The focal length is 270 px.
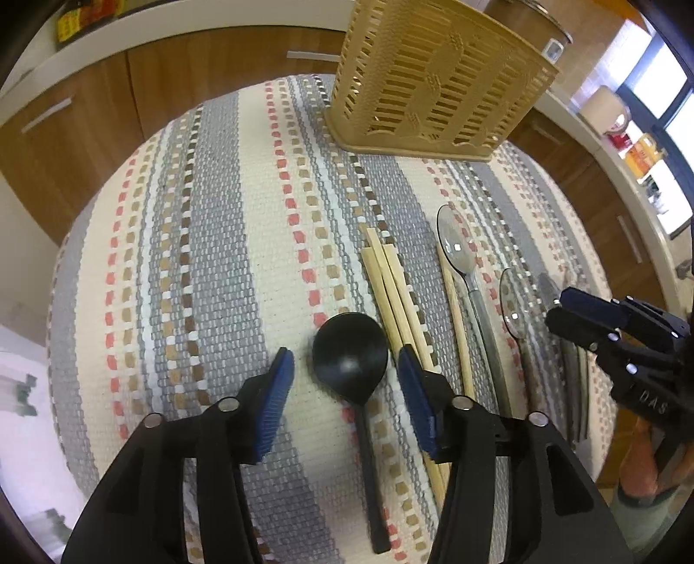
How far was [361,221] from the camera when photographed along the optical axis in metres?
0.168

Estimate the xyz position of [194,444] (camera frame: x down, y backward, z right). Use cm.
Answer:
(4.9, -6.3, -4.8)

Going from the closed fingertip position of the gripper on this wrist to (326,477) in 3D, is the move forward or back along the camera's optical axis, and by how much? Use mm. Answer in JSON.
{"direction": "back", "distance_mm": 23}

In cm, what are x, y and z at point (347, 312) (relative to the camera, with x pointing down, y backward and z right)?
(1.3, -14.2, 0.0)

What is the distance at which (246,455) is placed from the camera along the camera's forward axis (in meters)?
0.064

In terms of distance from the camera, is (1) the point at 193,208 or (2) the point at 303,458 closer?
(2) the point at 303,458

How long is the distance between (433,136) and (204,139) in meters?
0.189

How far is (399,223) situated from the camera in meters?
0.175

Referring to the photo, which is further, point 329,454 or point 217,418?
point 329,454

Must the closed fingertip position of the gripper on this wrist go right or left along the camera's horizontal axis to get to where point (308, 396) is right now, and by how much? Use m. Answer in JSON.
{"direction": "left", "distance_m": 0.019}

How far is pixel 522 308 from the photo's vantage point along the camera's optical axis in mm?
176

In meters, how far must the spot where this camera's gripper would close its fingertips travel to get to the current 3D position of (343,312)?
0.024

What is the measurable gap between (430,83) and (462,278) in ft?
0.460

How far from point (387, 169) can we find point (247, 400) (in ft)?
0.606

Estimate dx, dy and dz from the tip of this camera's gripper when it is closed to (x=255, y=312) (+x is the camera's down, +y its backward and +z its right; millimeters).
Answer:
(-22, -1, -47)

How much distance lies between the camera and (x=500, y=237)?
0.198 meters

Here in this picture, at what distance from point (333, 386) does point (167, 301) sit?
0.321 ft

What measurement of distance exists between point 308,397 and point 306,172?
0.144 meters

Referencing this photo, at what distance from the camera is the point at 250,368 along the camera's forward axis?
0.120m

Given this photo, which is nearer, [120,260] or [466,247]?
[120,260]

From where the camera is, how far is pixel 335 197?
6.72 inches

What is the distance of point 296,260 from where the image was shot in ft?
0.482

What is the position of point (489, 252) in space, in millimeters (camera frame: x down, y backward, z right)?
(-27, -187, 112)

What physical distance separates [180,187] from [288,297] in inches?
4.35

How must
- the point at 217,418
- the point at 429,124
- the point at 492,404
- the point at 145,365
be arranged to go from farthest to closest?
the point at 429,124, the point at 492,404, the point at 145,365, the point at 217,418

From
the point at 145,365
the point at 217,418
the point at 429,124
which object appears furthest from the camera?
the point at 429,124

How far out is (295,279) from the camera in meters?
0.143
